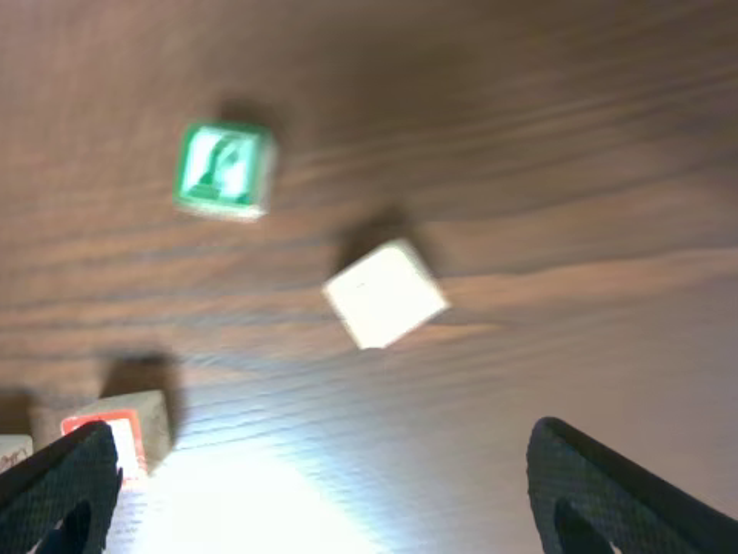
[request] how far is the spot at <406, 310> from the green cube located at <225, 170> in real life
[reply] 0.085 m.
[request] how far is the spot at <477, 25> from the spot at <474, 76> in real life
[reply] 0.022 m.
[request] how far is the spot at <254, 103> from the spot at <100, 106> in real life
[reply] 0.069 m.
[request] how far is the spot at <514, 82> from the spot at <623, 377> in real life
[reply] 0.133 m.
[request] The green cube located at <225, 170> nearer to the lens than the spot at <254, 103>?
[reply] Yes.
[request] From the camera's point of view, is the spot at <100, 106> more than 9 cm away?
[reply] Yes.
